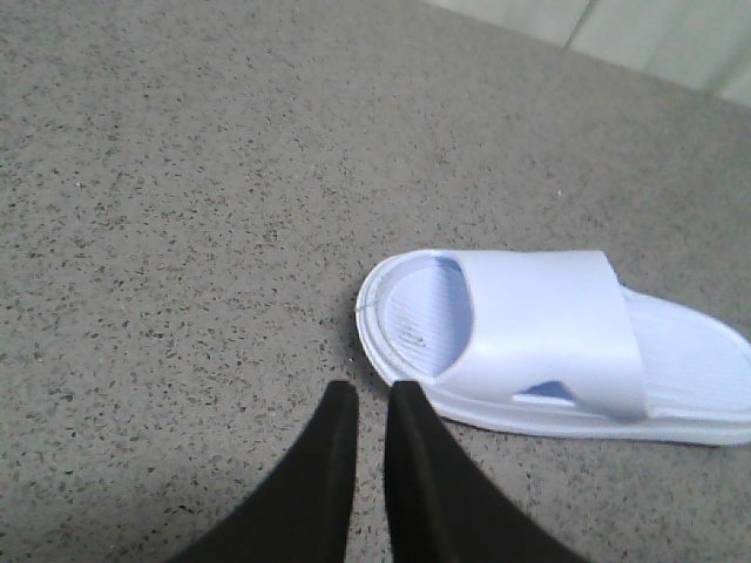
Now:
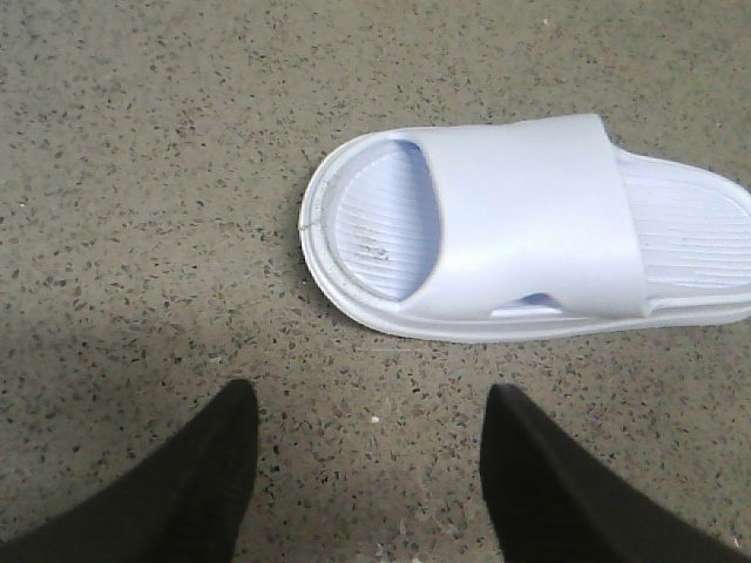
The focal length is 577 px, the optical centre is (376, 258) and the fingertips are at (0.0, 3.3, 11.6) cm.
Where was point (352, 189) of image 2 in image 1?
[399, 288]
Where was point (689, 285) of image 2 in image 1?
[690, 404]
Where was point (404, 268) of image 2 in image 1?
[437, 355]
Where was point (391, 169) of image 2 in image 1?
[430, 279]
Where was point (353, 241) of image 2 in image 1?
[398, 326]
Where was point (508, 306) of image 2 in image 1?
[528, 393]
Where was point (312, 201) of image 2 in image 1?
[369, 288]
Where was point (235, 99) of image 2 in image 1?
[310, 219]
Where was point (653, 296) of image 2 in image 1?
[657, 404]
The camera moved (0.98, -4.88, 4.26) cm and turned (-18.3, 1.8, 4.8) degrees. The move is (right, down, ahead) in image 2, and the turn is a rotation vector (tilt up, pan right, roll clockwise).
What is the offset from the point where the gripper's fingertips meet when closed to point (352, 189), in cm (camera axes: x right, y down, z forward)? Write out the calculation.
Same point in image 1: (399, 288)
Lens distortion: small
Corrected for the turn = (399, 288) rotated by (18.3, -1.8, -4.8) degrees = (376, 99)
Shift in y = 99 − 189 = -90 px
Pixels from centre = 99 − 258 = -159 px
Depth = (focal length × move down − pixels from centre × move ahead) ÷ shift = (577 × (-4.88) − (-159) × 4.26) ÷ (-90) = (-2815.76 − (-677.34)) ÷ (-90) = -2138.42 ÷ (-90) = 23.8 cm
Right of the camera = (x − centre x) × depth ÷ focal length = (352 − 376) × 23.8 ÷ 577 = -1.0 cm
Down from the camera = (y − centre y) × depth ÷ focal length = (189 − 258) × 23.8 ÷ 577 = -2.8 cm
Offset = (right, down, depth) − fingertips = (-1.0, -2.8, 23.8) − (0.0, 3.3, 11.6) = (-1.0, -6.1, 12.2) cm
Would closing now pinch that exact spot? no
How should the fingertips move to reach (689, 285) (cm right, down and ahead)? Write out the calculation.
Same point in image 1: (690, 404)
Lens distortion: small
Corrected for the turn = (690, 404) rotated by (18.3, -1.8, -4.8) degrees = (664, 191)
Shift in y = 191 − 285 = -94 px
Pixels from centre = 191 − 258 = -67 px
Depth = (focal length × move down − pixels from centre × move ahead) ÷ shift = (577 × (-4.88) − (-67) × 4.26) ÷ (-94) = (-2815.76 − (-285.42)) ÷ (-94) = -2530.34 ÷ (-94) = 26.9 cm
Right of the camera ≈ 14.4 cm
Down from the camera ≈ 1.3 cm
Offset = (right, down, depth) − fingertips = (14.4, 1.3, 26.9) − (0.0, 3.3, 11.6) = (14.4, -2.0, 15.3) cm
Would closing now pinch that exact spot? no
